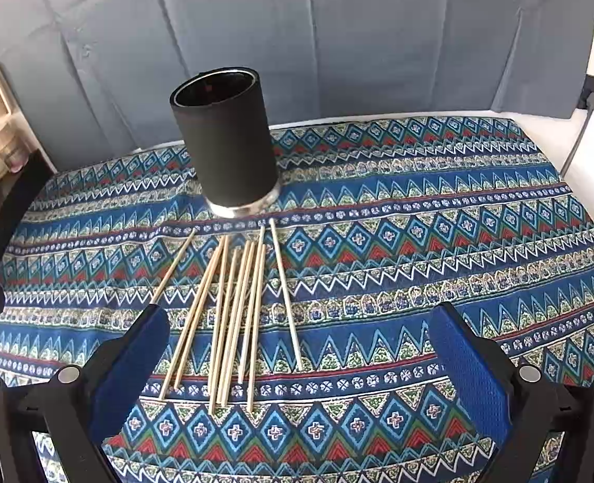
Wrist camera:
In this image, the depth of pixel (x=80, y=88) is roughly 426 mm.
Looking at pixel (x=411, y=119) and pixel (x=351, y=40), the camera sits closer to pixel (x=351, y=40).
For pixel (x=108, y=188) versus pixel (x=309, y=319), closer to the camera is pixel (x=309, y=319).
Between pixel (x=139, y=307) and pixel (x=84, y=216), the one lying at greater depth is pixel (x=84, y=216).
